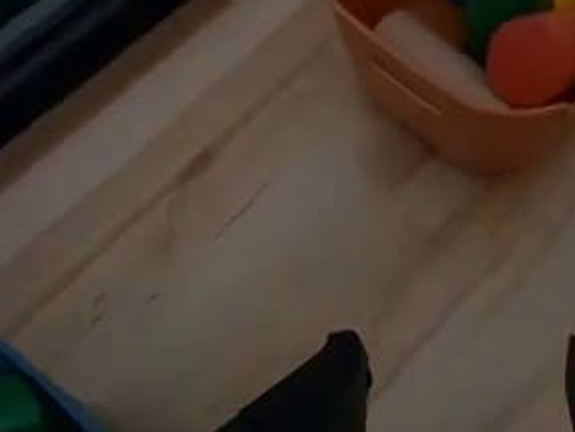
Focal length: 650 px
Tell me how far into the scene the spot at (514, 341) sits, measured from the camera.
Around 21.5 cm

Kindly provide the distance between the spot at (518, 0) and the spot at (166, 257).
Around 15.8 cm

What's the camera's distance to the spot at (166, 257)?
Around 25.3 cm

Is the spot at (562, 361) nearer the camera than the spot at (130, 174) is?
Yes

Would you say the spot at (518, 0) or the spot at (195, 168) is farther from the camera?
The spot at (195, 168)

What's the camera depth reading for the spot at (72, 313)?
Around 25.0 cm

